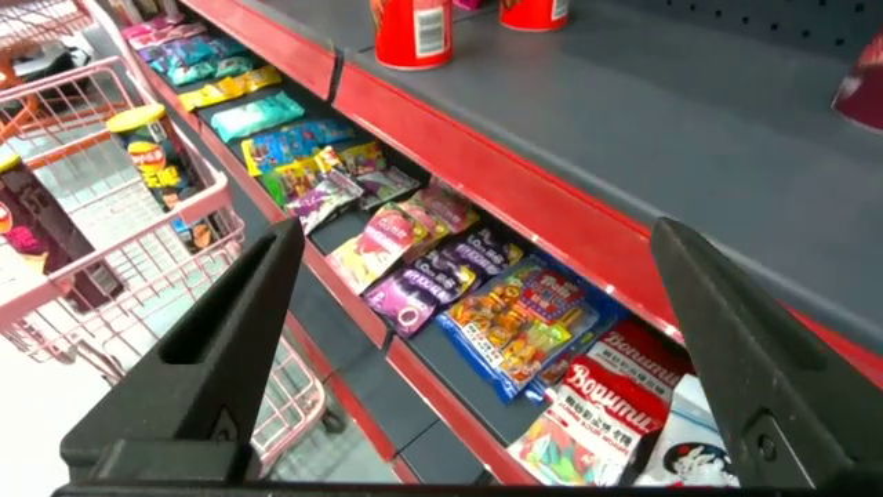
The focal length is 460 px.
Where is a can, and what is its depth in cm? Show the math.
Pixel: (411, 21)
Endpoints: (375, 35), (451, 35)
Span in pixels = 451 − 375 = 76 px
Real span ≈ 5.6 cm
Distance from the camera = focal length × real span ÷ span in pixels = 460 × 5.6 ÷ 76 = 33.9 cm
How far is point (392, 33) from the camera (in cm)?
32.7
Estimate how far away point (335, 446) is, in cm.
107.8
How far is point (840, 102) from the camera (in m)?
0.309
